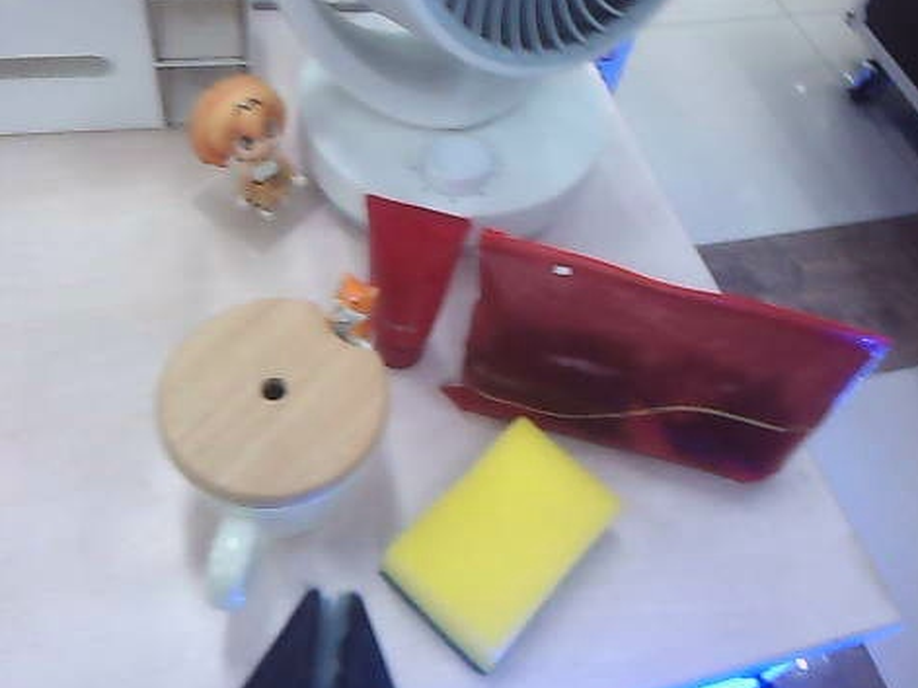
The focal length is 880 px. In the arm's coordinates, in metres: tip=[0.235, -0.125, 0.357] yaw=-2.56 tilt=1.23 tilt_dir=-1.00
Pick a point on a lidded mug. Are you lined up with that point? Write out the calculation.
Lidded mug: pixel (269, 406)
Where the gripper would land, going straight down: below the image
Gap right in the image ≈ -0.048 m
Gap up in the image ≈ 0.174 m
Image right, in the arm's axes = (cos(yaw), sin(yaw)) = (cos(-2.56), sin(-2.56)) = (-0.836, -0.549)
Image up, in the arm's axes = (-sin(yaw), cos(yaw)) = (0.549, -0.836)
Move = gap right × image right + gap up × image up = -0.048 × (-0.836, -0.549) + 0.174 × (0.549, -0.836) = (0.136, -0.119) m
New position = tip + move = (0.235, -0.125) + (0.136, -0.119) = (0.371, -0.244) m
Distance to move = √(0.136² + (-0.119)²) = 0.181 m
Lined up (within 0.02 m)? 0.181 ≥ 0.02, so no
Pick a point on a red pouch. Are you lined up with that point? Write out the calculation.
Red pouch: pixel (655, 381)
Where the gripper would land, going straight down: below the image
Gap right in the image ≈ 0.144 m
Gap up in the image ≈ 0.220 m
Image right, in the arm's axes = (cos(yaw), sin(yaw)) = (cos(-2.56), sin(-2.56)) = (-0.836, -0.549)
Image up, in the arm's axes = (-sin(yaw), cos(yaw)) = (0.549, -0.836)
Move = gap right × image right + gap up × image up = 0.144 × (-0.836, -0.549) + 0.220 × (0.549, -0.836) = (0.000, -0.263) m
New position = tip + move = (0.235, -0.125) + (0.000, -0.263) = (0.235, -0.388) m
Distance to move = √(0.000² + (-0.263)²) = 0.263 m
Lined up (within 0.02 m)? 0.263 ≥ 0.02, so no
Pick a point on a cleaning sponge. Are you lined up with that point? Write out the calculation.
Cleaning sponge: pixel (499, 540)
Where the gripper would land, going straight down: below the image
Gap right in the image ≈ 0.060 m
Gap up in the image ≈ 0.141 m
Image right, in the arm's axes = (cos(yaw), sin(yaw)) = (cos(-2.56), sin(-2.56)) = (-0.836, -0.549)
Image up, in the arm's axes = (-sin(yaw), cos(yaw)) = (0.549, -0.836)
Move = gap right × image right + gap up × image up = 0.060 × (-0.836, -0.549) + 0.141 × (0.549, -0.836) = (0.027, -0.151) m
New position = tip + move = (0.235, -0.125) + (0.027, -0.151) = (0.262, -0.276) m
Distance to move = √(0.027² + (-0.151)²) = 0.153 m
Lined up (within 0.02 m)? 0.153 ≥ 0.02, so no
